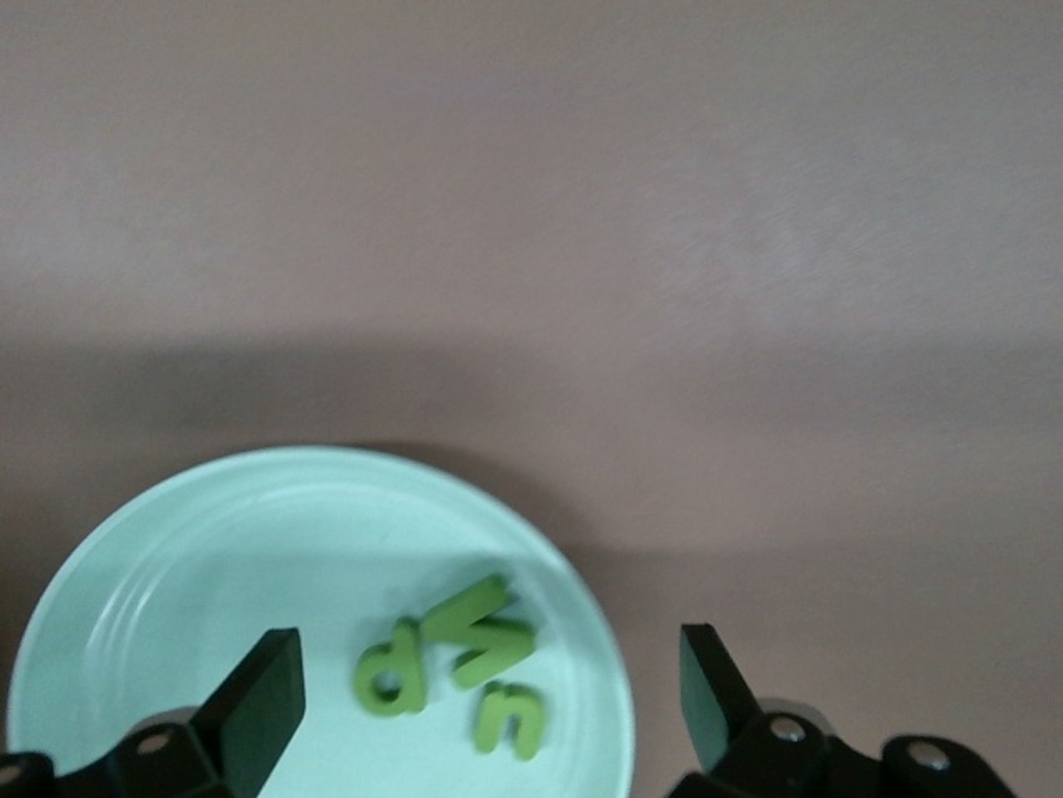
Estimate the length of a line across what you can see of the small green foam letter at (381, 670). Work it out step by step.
Physical size ≈ 2.4 cm
Opposite edges: (353, 675), (421, 664)
Apparent size = √((421 − 353)² + (675 − 664)²) = 69 px
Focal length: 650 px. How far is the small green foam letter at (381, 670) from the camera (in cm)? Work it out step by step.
Depth = focal length × physical size / apparent size = 650 × 2.4 / 69 = 22.6 cm
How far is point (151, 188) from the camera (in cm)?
20.7
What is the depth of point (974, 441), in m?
0.223
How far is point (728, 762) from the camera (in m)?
0.095
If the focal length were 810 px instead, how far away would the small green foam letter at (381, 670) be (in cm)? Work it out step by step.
Depth = focal length × physical size / apparent size = 810 × 2.4 / 69 = 28.2 cm
